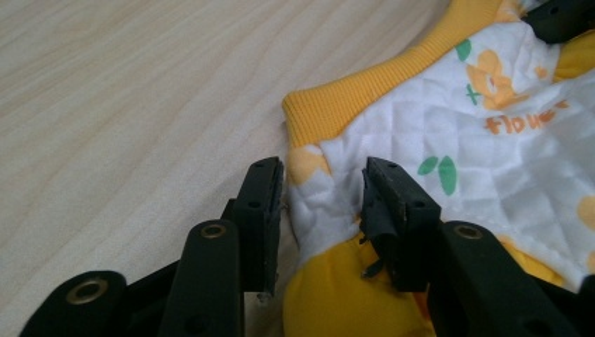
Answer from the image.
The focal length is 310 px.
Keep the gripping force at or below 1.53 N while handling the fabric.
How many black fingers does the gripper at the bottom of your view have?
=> Two fingers
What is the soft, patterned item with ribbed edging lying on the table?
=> A piece of clothing
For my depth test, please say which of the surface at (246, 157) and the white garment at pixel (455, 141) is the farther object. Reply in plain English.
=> The surface at (246, 157) is more distant.
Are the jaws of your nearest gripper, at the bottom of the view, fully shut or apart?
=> They are apart, with a gap between the two black fingers.
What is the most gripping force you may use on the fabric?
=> You may use at most 1.53 N of gripping force.
